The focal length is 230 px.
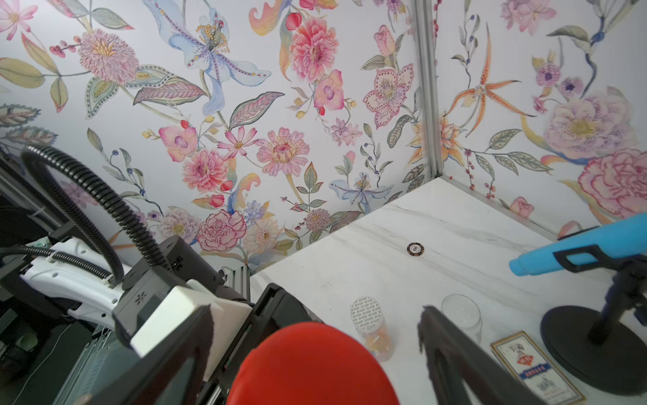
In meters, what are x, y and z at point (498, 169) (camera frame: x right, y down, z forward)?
(0.474, -0.059, 0.585)

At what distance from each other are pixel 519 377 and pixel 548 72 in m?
0.478

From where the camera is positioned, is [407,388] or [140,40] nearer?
[407,388]

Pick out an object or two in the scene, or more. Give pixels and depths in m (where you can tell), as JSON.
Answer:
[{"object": "small clear tub", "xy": [370, 326]}, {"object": "poker chip", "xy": [415, 249], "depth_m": 0.591}, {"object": "card box", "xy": [537, 368], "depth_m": 0.339}, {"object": "drinking glass", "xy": [461, 312]}, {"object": "red lid", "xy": [312, 365], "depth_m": 0.080}, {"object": "black stand", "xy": [591, 344]}]

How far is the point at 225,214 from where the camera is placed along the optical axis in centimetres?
69.6

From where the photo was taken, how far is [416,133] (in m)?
0.751

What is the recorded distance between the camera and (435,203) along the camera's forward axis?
2.265 feet

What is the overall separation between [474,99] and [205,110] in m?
0.677

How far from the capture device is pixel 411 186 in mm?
842

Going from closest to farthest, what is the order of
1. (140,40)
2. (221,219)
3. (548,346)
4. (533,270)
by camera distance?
(533,270)
(548,346)
(140,40)
(221,219)

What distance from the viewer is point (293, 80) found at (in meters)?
0.591

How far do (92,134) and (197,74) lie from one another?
0.900ft

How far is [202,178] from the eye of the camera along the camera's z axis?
63.3cm

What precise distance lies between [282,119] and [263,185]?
0.632 feet

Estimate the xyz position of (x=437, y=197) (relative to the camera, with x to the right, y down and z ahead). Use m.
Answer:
(0.378, 0.011, 0.704)

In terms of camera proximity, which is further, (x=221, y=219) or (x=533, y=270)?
(x=221, y=219)

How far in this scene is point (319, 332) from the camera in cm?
8.8

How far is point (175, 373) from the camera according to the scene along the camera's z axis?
0.240ft
